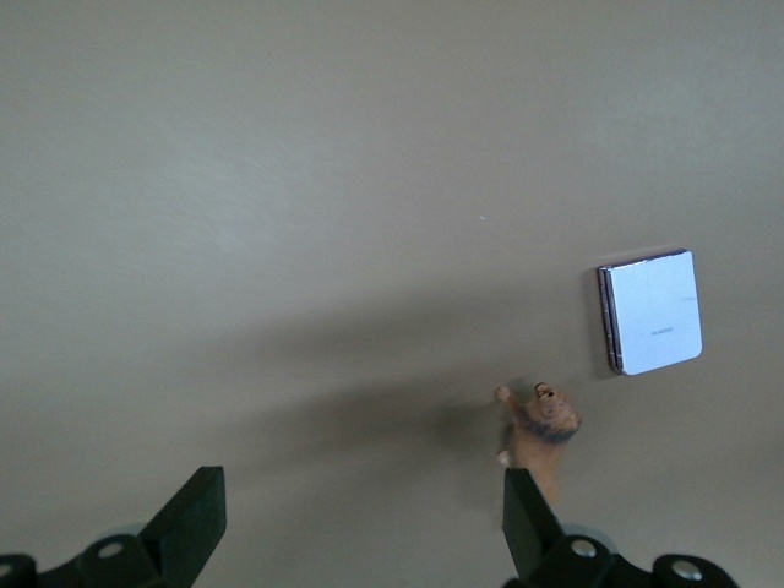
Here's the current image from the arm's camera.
1. What width must the gripper clear to close on the phone in cm?
7.5 centimetres
2. hey which is further back, the lion or the phone
the phone
